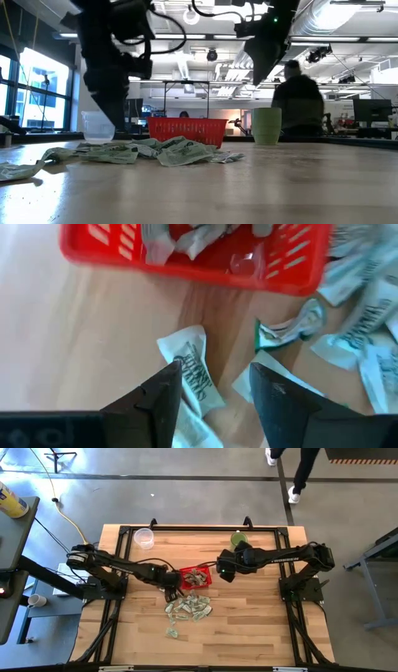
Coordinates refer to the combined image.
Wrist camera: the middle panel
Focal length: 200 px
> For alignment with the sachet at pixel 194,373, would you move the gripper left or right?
Left, judging by the image.
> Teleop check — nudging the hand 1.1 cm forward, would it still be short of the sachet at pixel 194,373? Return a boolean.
True
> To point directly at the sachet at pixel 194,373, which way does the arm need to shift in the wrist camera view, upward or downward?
Go down.
